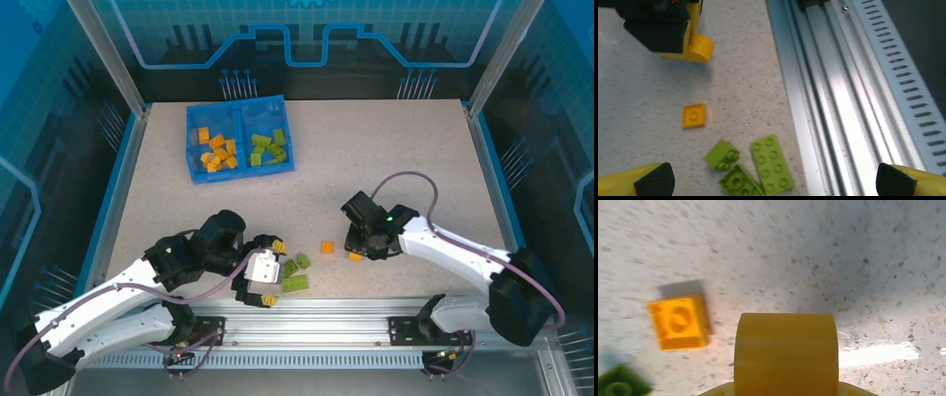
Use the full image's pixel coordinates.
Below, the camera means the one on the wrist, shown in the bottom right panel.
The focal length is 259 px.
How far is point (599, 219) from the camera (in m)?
0.161
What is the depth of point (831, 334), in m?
0.082
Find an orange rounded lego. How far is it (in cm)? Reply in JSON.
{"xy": [787, 357], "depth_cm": 7.8}
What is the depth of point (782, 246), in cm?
14.1
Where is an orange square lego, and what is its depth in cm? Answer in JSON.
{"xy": [679, 320], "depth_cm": 15.7}
